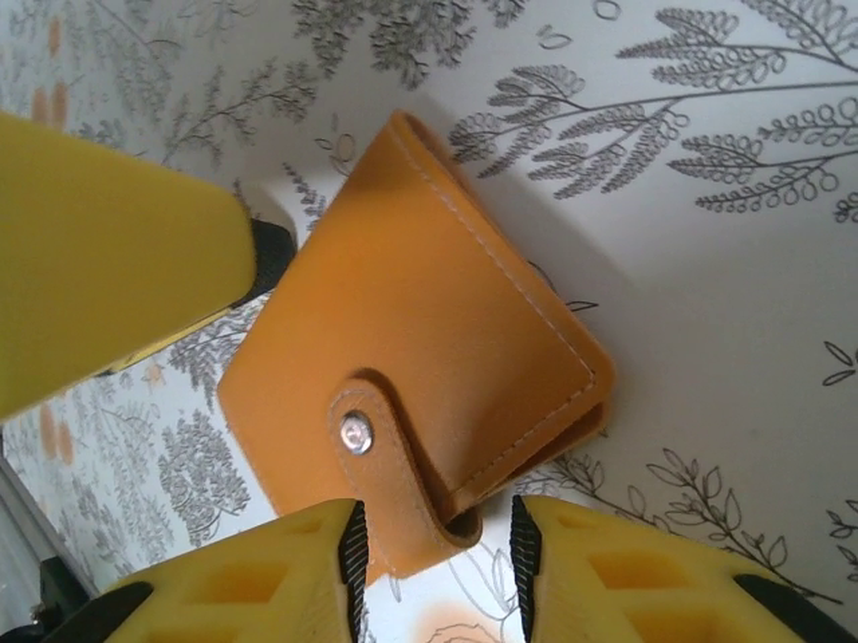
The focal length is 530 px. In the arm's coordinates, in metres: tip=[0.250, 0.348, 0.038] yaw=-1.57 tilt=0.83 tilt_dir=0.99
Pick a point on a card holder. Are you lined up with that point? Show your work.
Card holder: at (443, 322)
Going straight down, the gripper lands at: (474, 504)
Gap right in the image ≈ -0.005 m
Gap up in the image ≈ 0.035 m
Image right, in the arm's axes = (cos(yaw), sin(yaw)) = (cos(-1.57), sin(-1.57)) = (0.001, -1.000)
Image up, in the arm's axes = (-sin(yaw), cos(yaw)) = (1.000, 0.001)
Move = gap right · image right + gap up · image up = -0.005 · (0.001, -1.000) + 0.035 · (1.000, 0.001) = (0.035, 0.005) m
Goal = tip + move = (0.250, 0.348) + (0.035, 0.005) = (0.285, 0.353) m
Length of the move = √(0.035² + 0.005²) = 0.035 m
Lined up (within 0.02 m)? 0.035 ≥ 0.02, so no
